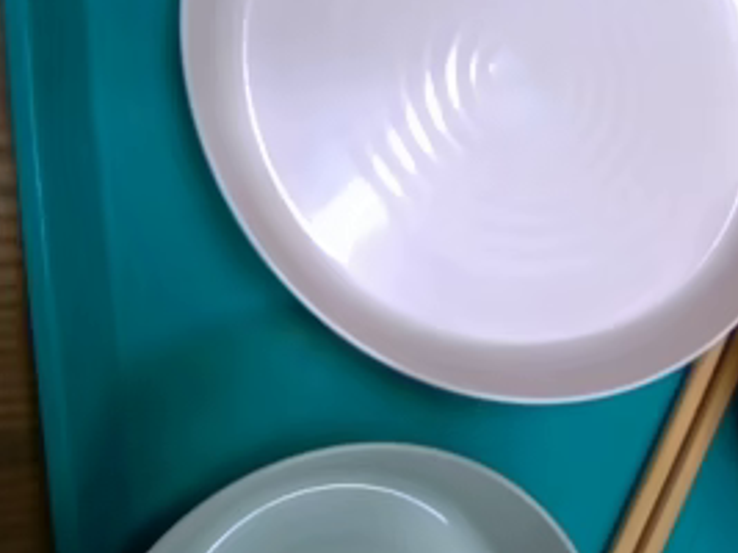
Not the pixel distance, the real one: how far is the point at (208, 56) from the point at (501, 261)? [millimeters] Approximately 91 mm
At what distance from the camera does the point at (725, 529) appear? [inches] Approximately 10.6 in
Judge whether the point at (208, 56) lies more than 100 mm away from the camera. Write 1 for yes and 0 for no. 1
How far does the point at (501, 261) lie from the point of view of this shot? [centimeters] Approximately 25.5 cm
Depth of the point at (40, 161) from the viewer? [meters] Approximately 0.227 m
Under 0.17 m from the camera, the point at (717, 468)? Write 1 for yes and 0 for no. 0
